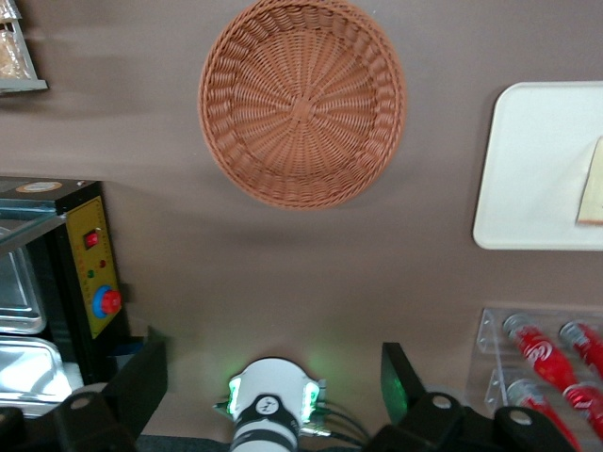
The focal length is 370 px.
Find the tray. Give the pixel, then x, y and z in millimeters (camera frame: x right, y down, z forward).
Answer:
[528,180], at (361, -82, 586)

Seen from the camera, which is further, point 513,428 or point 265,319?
point 265,319

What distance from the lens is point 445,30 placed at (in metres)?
0.514

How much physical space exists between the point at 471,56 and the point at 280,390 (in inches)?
25.11

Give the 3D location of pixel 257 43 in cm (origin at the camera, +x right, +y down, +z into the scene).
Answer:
(-6.6, -26.7, 51.8)

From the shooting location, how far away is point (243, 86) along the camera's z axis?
0.545m

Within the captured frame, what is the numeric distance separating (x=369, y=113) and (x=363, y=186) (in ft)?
0.367

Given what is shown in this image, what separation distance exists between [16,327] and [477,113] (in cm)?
82.7

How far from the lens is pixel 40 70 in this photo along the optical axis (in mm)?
563

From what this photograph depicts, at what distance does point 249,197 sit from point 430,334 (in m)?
0.437

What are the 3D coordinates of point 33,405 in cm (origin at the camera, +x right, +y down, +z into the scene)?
(-50.4, 32.5, 67.8)

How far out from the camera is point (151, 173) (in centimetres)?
61.8

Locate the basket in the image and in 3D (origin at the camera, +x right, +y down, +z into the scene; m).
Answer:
(301, 99), at (-0.003, -0.198, 0.548)

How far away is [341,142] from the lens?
569 mm

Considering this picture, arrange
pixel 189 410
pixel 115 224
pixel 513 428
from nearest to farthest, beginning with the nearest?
pixel 513 428
pixel 115 224
pixel 189 410

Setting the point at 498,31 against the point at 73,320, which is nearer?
the point at 498,31

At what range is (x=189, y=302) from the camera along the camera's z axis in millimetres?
715

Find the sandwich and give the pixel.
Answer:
(593,184)

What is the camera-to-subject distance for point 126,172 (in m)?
0.620

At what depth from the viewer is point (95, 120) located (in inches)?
23.15
